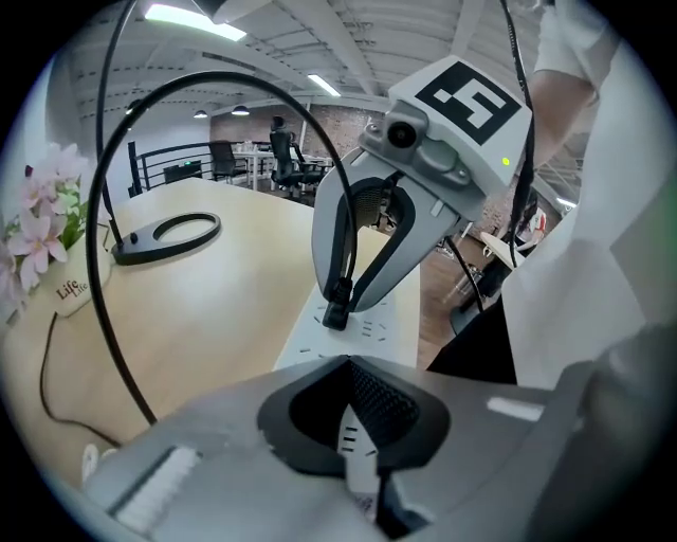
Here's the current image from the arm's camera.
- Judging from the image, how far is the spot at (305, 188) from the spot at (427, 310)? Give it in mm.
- About 2985 mm, straight-line.
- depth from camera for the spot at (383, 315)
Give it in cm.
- I'd estimate 16.2 cm.
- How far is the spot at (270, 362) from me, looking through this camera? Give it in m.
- It's about 0.122 m away.
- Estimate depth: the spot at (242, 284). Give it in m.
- Approximately 0.177 m.
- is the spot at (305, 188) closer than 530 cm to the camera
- yes
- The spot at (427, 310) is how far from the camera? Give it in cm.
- It's about 142.3 cm away.
